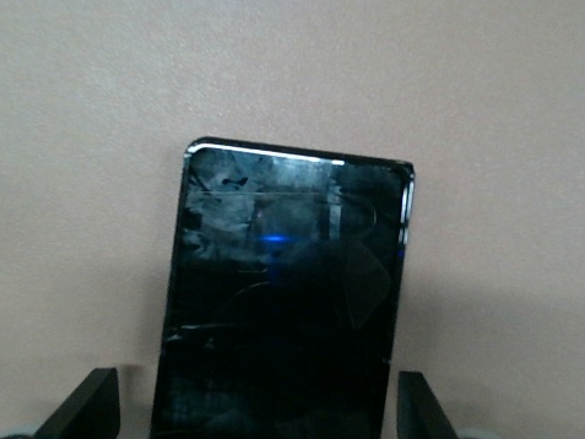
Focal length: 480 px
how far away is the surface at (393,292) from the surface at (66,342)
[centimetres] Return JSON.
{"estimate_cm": 10.8}

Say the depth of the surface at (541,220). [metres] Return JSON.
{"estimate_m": 0.158}

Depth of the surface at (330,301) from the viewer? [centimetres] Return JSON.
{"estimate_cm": 14.4}

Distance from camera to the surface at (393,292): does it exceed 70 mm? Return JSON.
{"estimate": true}

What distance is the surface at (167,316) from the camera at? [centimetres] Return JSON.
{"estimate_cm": 14.5}

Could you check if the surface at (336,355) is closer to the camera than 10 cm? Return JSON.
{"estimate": false}

